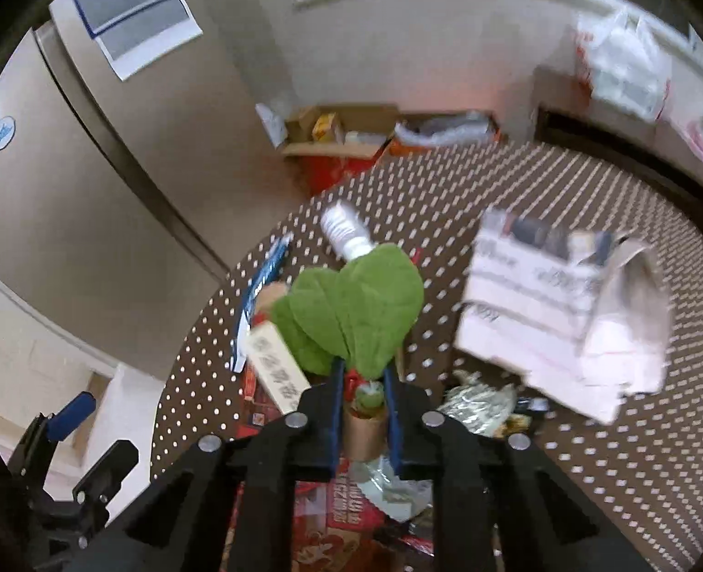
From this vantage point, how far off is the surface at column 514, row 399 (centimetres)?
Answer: 10.4
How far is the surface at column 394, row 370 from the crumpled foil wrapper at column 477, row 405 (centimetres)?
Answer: 4.3
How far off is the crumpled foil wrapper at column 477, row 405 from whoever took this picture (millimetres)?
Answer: 106
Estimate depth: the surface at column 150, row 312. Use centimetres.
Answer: 68.6
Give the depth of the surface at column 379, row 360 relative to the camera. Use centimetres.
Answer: 10.5
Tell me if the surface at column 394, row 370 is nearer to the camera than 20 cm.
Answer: yes
